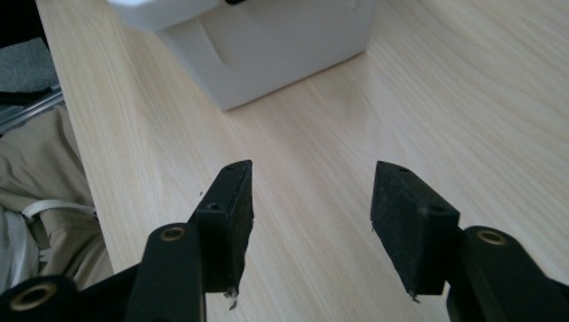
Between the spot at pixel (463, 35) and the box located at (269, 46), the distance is 18.8 cm.
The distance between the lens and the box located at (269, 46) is 21.8 cm.
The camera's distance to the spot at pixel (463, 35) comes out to 26.9 cm.
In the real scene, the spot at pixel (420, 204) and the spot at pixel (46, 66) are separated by 169.1 cm, point to point.
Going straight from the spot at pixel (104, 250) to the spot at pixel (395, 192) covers 39.5 cm.
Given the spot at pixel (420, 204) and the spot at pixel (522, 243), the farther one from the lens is the spot at pixel (522, 243).
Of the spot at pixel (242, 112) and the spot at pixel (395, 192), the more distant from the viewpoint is the spot at pixel (242, 112).
